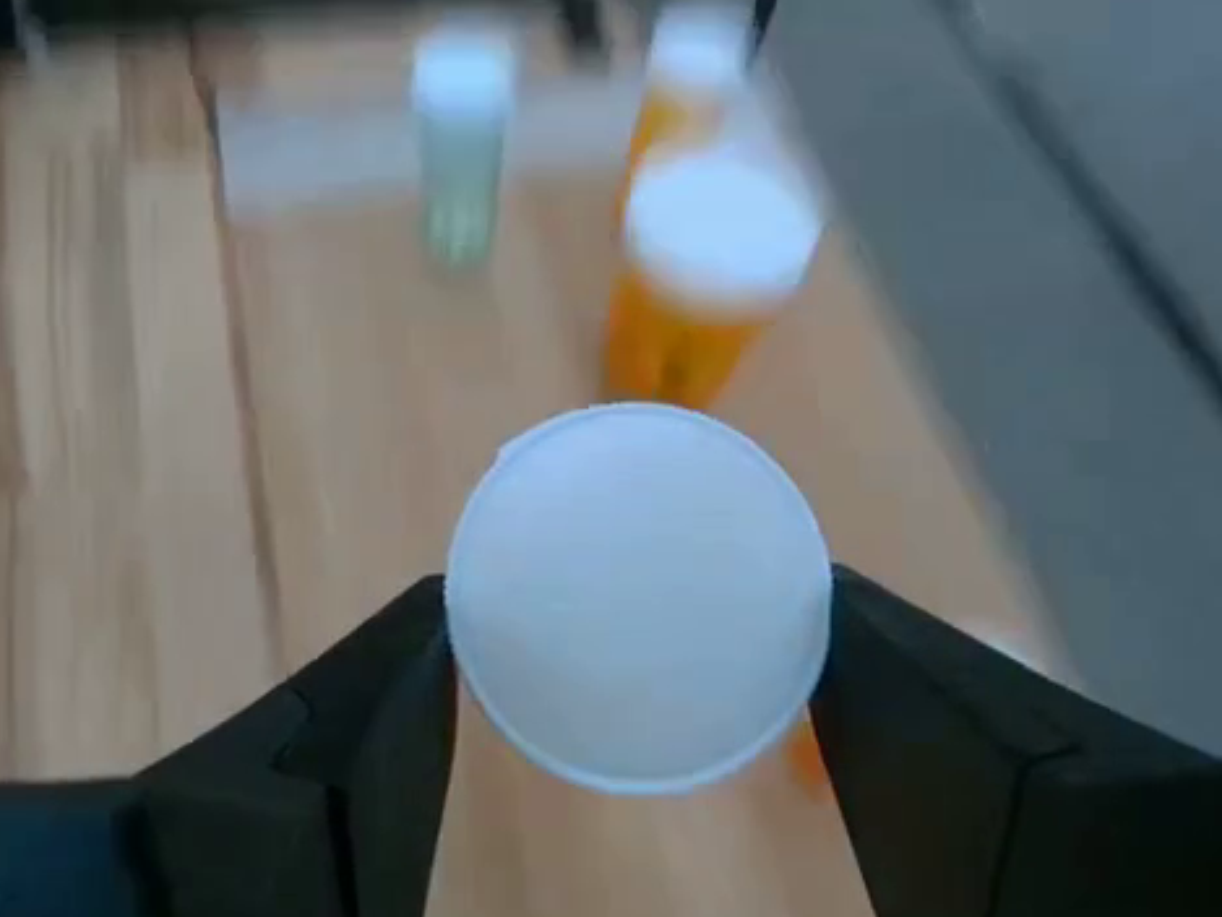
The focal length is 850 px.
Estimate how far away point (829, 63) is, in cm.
171.2
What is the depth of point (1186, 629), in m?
1.288
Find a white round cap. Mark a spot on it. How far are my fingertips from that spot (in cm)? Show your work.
Where the fingertips would meet: pixel (621, 610), depth ≈ 10.9 cm
White round cap: pixel (465, 56), depth ≈ 21.4 cm
Ahead = object depth − fingertip depth = 21.4 − 10.9 = 10.5 cm
Right of the fingertips ≈ -2.9 cm
Down from the fingertips ≈ -12.2 cm
Straight-line distance = √(ahead² + right² + down²) = √(10.5² + (-2.9)² + (-12.2)²) = 16.4 cm
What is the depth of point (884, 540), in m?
0.235
